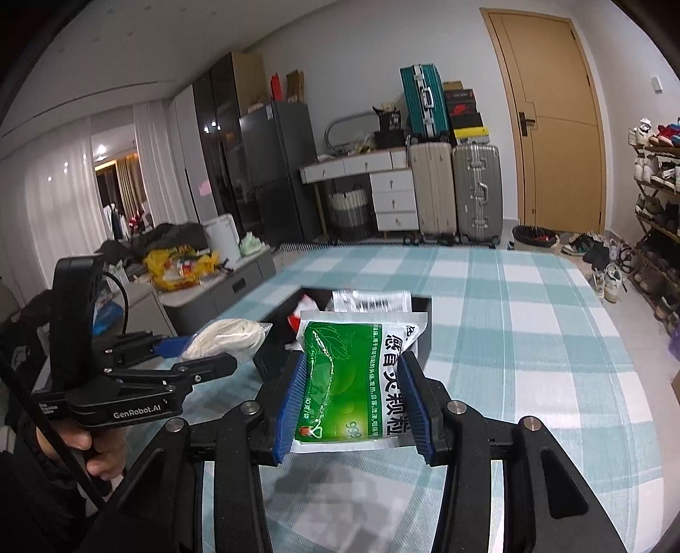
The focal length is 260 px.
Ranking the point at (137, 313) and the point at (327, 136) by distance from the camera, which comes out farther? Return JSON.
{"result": "point at (327, 136)"}
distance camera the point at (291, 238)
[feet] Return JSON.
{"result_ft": 8}
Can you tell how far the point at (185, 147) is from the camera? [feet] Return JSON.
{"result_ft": 8}
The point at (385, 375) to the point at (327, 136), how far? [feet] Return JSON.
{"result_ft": 9}
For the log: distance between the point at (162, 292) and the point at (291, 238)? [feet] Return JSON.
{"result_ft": 5}
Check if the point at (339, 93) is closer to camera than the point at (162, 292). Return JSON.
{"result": false}
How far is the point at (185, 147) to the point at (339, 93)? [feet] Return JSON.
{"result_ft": 7}
